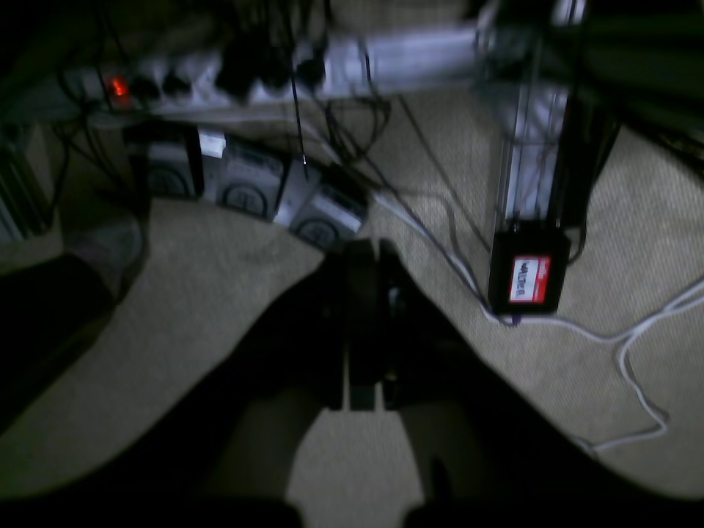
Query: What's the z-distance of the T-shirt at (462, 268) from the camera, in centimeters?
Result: not in view
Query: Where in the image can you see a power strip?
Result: (289, 69)
